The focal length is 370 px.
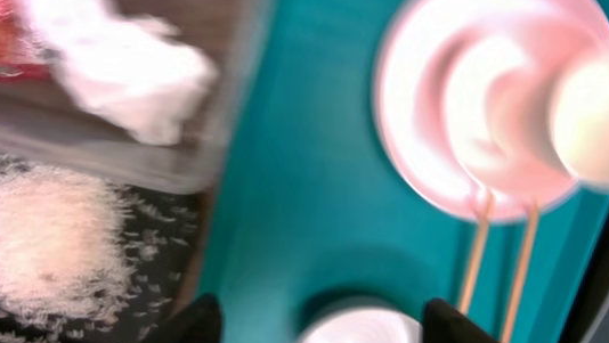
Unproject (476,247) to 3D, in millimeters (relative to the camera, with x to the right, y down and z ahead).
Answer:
(131, 58, 274)

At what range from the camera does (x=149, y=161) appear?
274mm

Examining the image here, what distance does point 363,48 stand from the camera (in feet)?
0.91

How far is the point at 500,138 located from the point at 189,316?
0.26 m

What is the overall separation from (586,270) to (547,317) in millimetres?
51

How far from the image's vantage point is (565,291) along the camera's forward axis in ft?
0.97

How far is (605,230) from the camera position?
0.29 meters

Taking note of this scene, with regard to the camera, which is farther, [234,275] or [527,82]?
[234,275]

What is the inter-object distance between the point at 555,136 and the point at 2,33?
0.35 m

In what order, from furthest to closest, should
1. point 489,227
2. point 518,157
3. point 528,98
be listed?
1. point 489,227
2. point 518,157
3. point 528,98

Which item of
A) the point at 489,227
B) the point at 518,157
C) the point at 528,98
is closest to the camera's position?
the point at 528,98

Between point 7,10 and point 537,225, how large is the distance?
0.42 meters

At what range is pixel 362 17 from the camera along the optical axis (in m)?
0.27

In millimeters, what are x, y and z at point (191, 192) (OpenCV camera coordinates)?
(-87, 16, 289)

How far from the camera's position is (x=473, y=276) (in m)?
0.28

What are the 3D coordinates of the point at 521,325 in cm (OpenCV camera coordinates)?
(19.1, 13.5, 31.0)

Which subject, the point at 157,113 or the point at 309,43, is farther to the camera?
the point at 309,43

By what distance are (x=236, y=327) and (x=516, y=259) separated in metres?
0.24

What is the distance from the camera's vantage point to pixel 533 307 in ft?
1.01

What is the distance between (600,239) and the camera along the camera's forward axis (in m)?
0.29

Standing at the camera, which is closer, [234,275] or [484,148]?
[484,148]

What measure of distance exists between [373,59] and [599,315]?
0.27 metres

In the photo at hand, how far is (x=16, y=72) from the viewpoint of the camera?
261 mm
